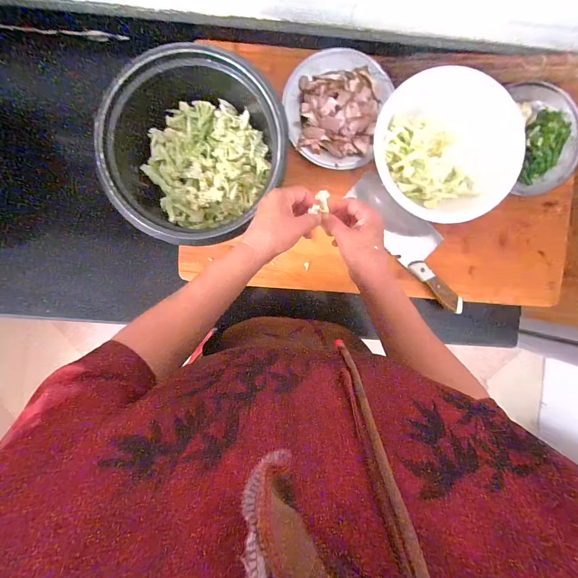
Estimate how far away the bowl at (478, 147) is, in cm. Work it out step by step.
Endpoints: (448, 64), (448, 224)
Actual size: about 28.9 cm
Apparent size = 224 - 64 = 160 px
Focal length: about 300 px
Depth = focal length * actual size / apparent size = 300 * 28.9 / 160 = 54.2 cm
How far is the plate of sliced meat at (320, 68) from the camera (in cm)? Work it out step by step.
Endpoints: (338, 48), (338, 170)
Actual size: about 22.5 cm
Apparent size = 170 - 48 = 122 px
Depth = focal length * actual size / apparent size = 300 * 22.5 / 122 = 55.3 cm
